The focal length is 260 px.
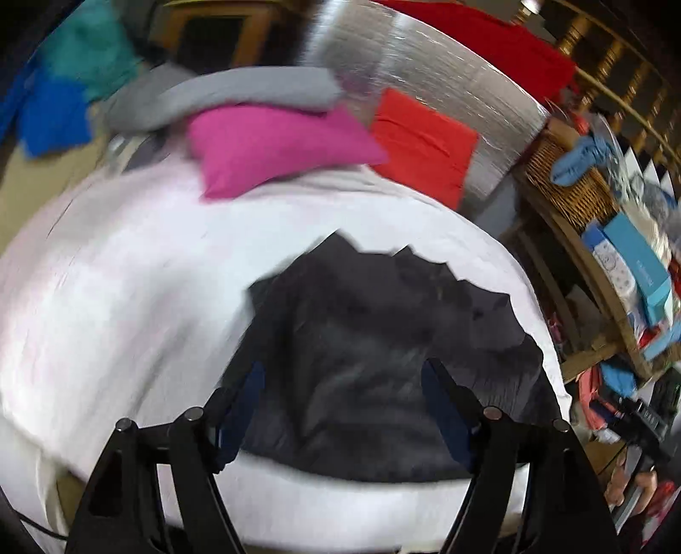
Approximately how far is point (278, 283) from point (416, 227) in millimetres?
393

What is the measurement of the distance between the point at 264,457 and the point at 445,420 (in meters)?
0.19

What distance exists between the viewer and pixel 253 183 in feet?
1.32

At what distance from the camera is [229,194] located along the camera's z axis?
1.255 feet

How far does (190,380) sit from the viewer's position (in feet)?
0.70

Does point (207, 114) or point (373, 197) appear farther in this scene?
point (373, 197)

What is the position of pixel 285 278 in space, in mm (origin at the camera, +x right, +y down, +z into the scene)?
(-65, -16, 304)

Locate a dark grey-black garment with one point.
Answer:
(383, 341)

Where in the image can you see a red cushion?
(421, 145)

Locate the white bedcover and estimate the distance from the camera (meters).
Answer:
[127, 298], 0.228 meters

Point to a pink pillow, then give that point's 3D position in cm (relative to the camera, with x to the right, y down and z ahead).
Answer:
[272,145], at (-11.4, -24.3, 37.6)

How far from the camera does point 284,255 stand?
36.1 cm

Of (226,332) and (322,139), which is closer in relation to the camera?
(226,332)

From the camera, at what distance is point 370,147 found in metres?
0.49

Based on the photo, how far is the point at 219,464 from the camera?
0.06 m

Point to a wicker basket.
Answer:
(567, 191)

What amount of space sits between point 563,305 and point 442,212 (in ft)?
1.97

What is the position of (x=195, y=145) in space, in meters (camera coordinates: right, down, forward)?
(-0.270, -0.272, 0.377)

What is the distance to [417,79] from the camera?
2.271 feet

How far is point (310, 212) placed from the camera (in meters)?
0.45

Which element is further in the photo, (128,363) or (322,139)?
(322,139)

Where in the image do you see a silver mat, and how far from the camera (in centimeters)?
(447, 85), 68.5 centimeters

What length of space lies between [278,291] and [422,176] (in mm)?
698
